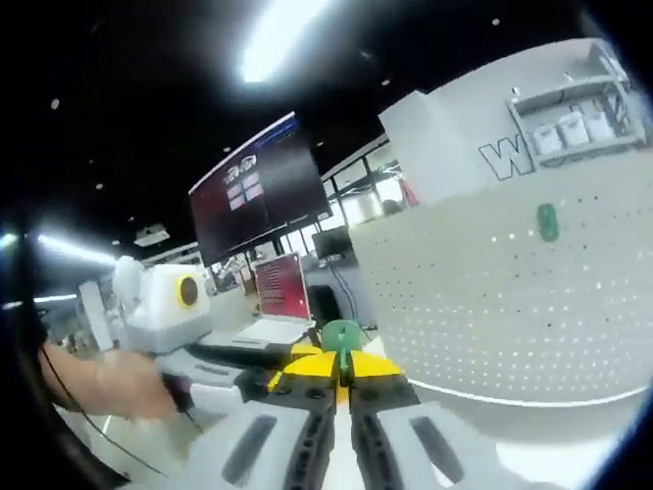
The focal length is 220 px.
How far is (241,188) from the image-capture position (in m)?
0.65

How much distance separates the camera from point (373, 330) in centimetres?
249.6

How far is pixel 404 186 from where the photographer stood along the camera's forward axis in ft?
8.56

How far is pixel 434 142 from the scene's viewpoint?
2.23 meters

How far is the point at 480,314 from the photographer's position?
0.854ft

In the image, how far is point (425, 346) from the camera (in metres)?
0.36

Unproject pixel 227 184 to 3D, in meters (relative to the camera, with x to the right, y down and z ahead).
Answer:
(-0.401, -0.237, 0.669)

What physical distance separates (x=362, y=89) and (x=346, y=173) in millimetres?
2482

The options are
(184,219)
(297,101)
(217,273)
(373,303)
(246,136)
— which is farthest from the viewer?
(217,273)

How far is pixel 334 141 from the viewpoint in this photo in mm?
3372

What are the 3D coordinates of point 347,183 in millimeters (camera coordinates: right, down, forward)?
(173, -1493, 4610)

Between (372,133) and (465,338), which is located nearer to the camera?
(465,338)

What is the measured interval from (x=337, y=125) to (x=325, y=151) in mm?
888

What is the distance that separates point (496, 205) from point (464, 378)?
1.009 feet

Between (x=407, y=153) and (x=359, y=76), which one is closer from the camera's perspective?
(x=359, y=76)

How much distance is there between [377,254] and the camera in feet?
1.28

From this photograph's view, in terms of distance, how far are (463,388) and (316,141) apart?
361.7 cm
